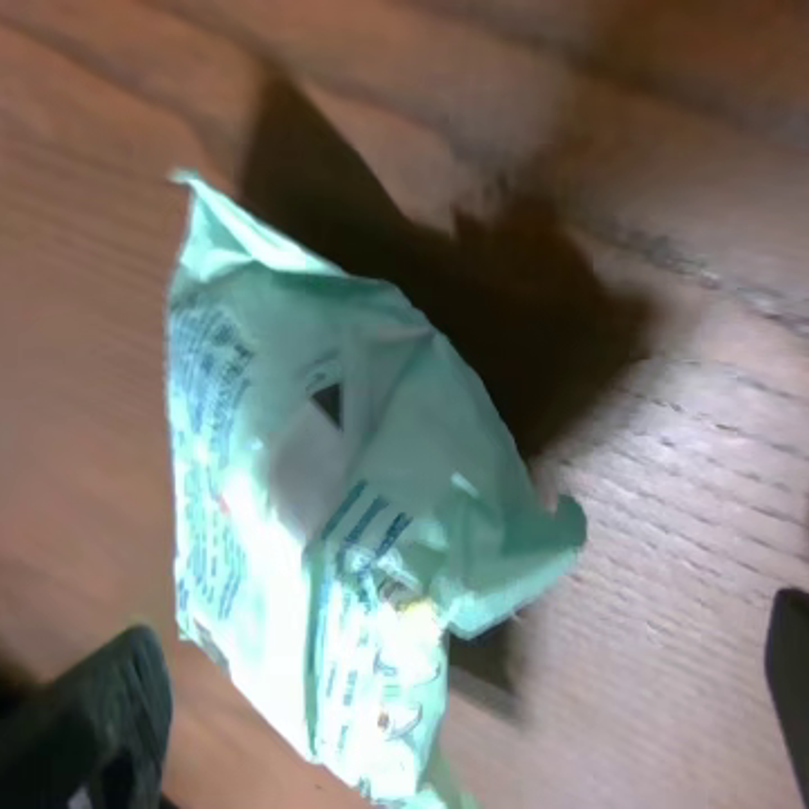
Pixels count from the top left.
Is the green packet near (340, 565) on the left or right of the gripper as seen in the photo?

Easy: left.

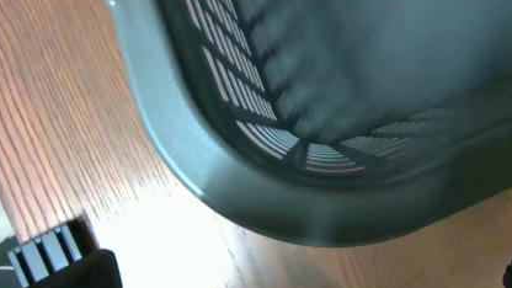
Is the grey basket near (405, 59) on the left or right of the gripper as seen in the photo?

Easy: right.

